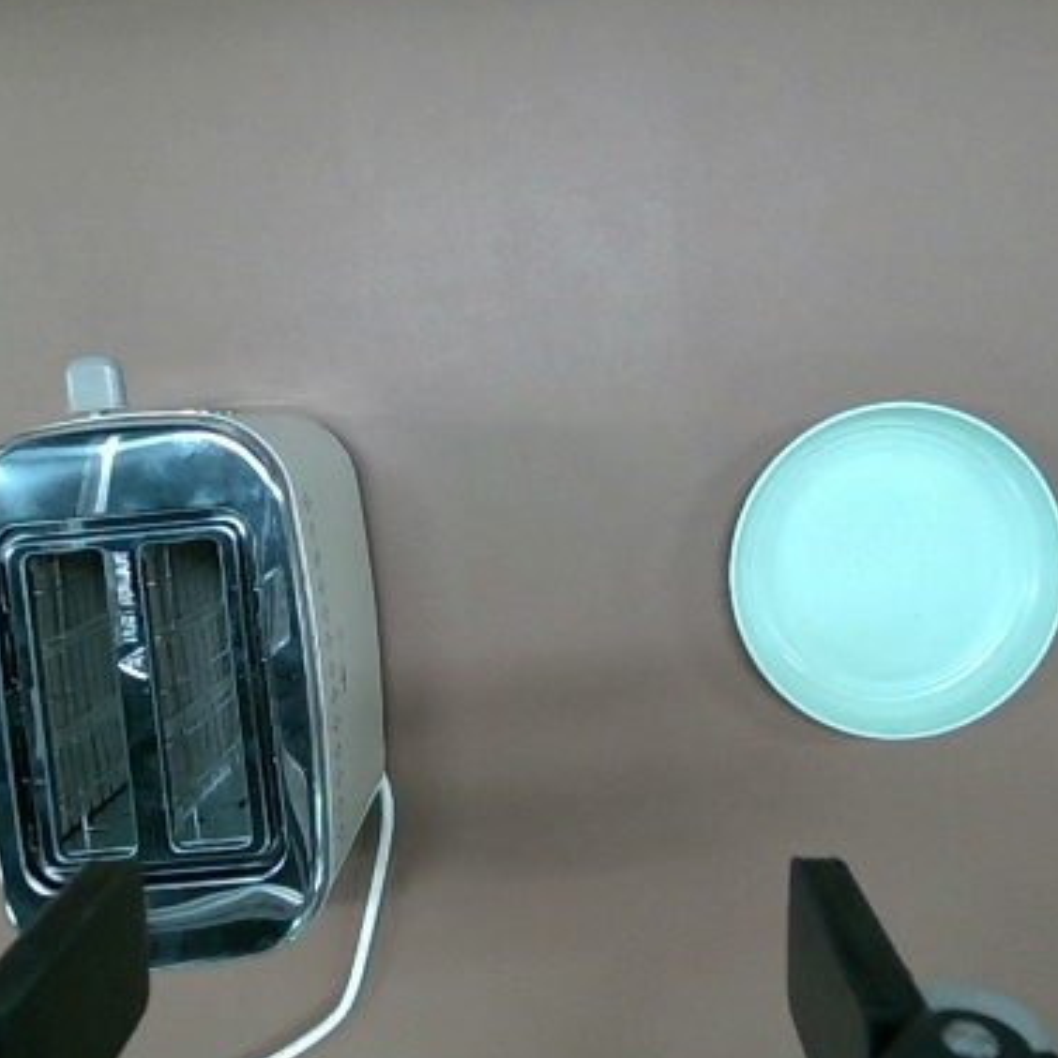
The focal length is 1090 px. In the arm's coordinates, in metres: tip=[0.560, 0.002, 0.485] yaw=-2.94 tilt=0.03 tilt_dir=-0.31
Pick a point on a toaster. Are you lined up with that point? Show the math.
Toaster: pixel (167, 566)
Spot straight below the gripper: (543, 509)
Gap right in the picture ≈ -0.164 m
Gap up in the picture ≈ -0.003 m
Picture right, in the arm's axes = (cos(yaw), sin(yaw)) = (cos(-2.94), sin(-2.94)) = (-0.980, -0.200)
Picture up, in the arm's axes = (-sin(yaw), cos(yaw)) = (0.200, -0.980)
Move = gap right * picture right + gap up * picture up = -0.164 * (-0.980, -0.200) + (-0.003) * (0.200, -0.980) = (0.160, 0.036) m
Goal = tip + move = (0.560, 0.002) + (0.160, 0.036) = (0.720, 0.038) m
Distance to move = sqrt(0.160^2 + 0.036^2) = 0.164 m
Lined up (within 0.02 m)? 0.164 >= 0.02, so no
